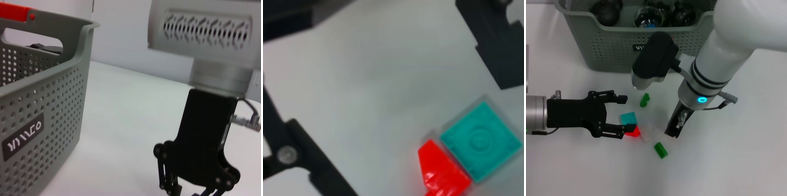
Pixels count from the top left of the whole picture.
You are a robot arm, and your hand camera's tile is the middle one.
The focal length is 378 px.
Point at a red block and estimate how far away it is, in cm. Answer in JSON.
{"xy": [442, 177], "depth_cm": 19.7}
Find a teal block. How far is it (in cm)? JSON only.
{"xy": [481, 141], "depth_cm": 20.4}
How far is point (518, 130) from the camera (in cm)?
21.3
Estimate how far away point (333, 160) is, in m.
0.218
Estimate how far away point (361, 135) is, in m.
0.220
